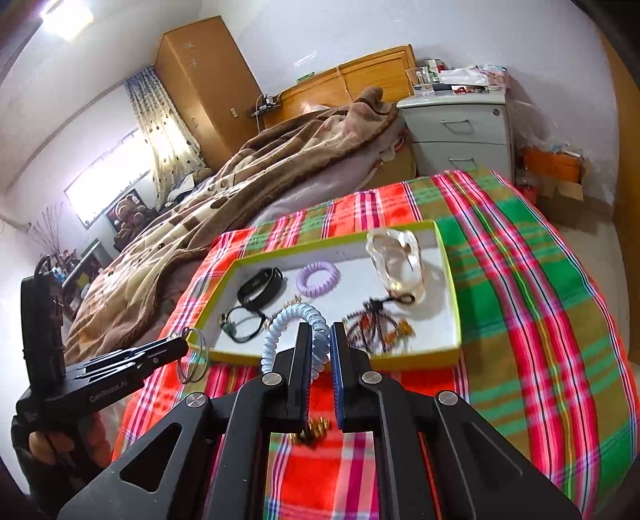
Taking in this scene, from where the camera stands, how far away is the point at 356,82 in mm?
1084

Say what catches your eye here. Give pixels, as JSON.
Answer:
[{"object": "pale blue coil tie", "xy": [280, 324]}]

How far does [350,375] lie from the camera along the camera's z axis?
80 mm

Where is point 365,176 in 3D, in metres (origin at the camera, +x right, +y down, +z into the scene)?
(0.152, -0.295, 0.741)

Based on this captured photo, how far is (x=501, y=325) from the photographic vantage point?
156mm

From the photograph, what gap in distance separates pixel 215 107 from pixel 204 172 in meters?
0.743

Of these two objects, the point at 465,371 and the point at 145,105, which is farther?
the point at 145,105

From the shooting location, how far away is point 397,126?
2.535 ft

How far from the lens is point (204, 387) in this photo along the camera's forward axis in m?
0.231

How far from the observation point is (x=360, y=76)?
3.389 ft

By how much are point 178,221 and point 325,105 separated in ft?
3.746

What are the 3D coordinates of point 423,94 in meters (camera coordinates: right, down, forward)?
(0.372, -0.614, 0.650)

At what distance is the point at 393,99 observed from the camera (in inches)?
39.51

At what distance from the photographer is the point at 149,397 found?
0.243 m

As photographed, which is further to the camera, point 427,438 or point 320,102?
point 320,102

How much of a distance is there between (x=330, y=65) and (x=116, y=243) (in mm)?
2209

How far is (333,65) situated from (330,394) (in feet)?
5.677

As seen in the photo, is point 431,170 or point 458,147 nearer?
point 458,147
